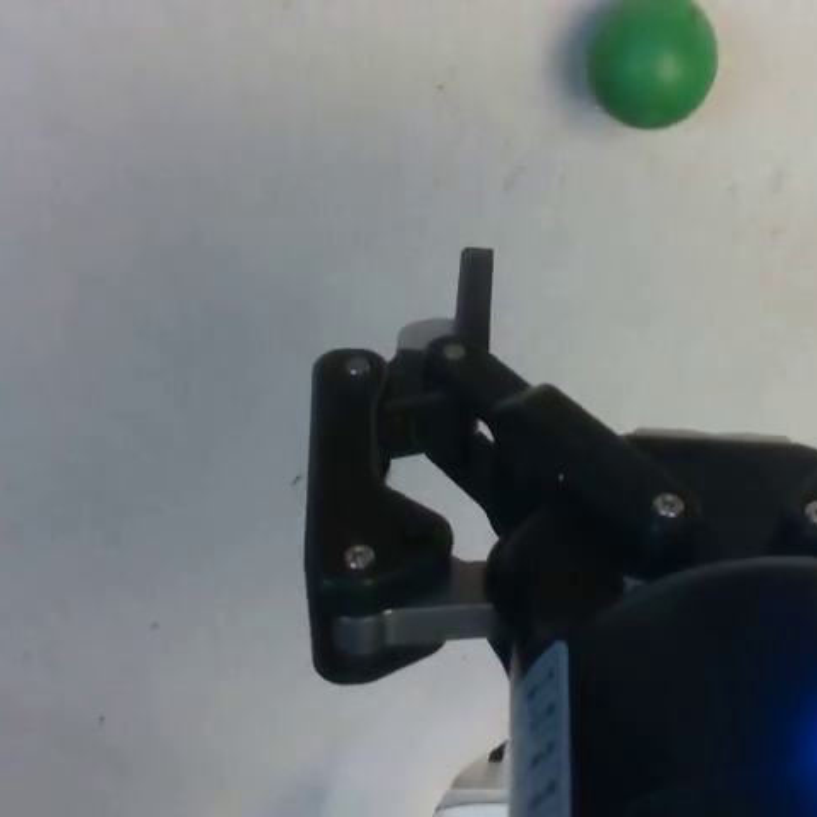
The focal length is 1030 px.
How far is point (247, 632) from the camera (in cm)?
53.9
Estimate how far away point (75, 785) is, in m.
0.614
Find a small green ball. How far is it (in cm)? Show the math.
Position in the image: (652, 62)
Edge pixels: (582, 64), (717, 64)
Span in the image = 717 - 582 = 135 px
Physical span ~ 4.3 cm
Depth = focal length * physical span / span in the image = 1030 * 4.3 / 135 = 32.8 cm
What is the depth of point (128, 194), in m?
0.385
